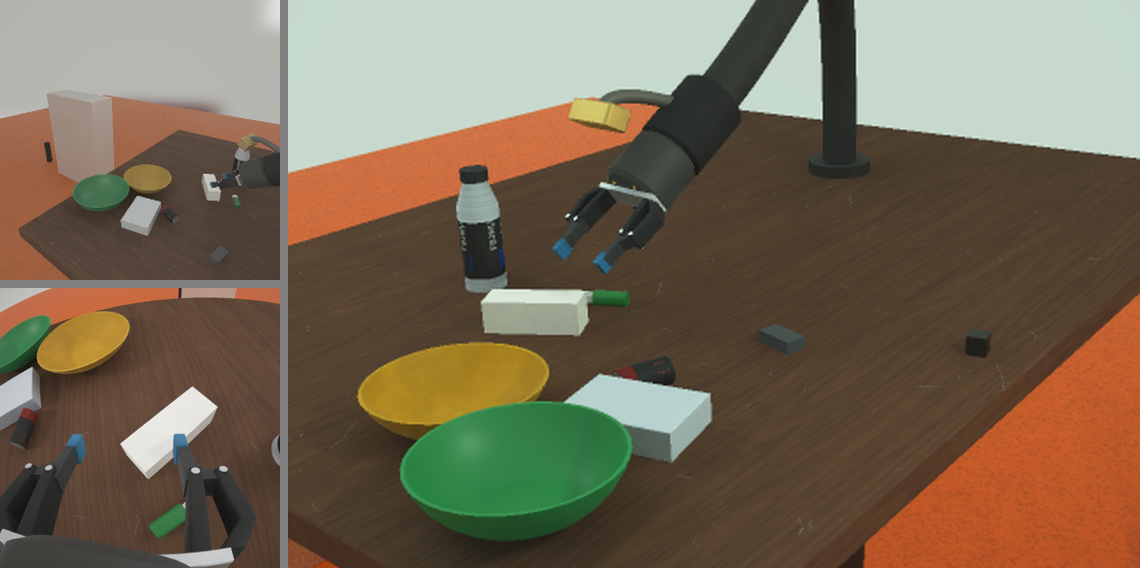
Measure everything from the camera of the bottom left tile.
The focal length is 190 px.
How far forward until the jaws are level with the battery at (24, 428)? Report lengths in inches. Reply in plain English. Moving straight along its axis, the tool tip reaches the level of the battery at (24, 428) after 2.5 in.
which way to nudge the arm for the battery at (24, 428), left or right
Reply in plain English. From the hand's current position, the battery at (24, 428) is to the left.
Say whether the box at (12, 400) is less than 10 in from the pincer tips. Yes
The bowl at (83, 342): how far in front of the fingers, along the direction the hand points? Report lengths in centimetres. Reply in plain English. For the fingertips to be even with the bowl at (83, 342), the arm must advance 22.0 cm.
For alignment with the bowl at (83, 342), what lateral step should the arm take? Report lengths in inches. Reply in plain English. In the left-right direction, the bowl at (83, 342) is displaced from the claw by 4.2 in left.
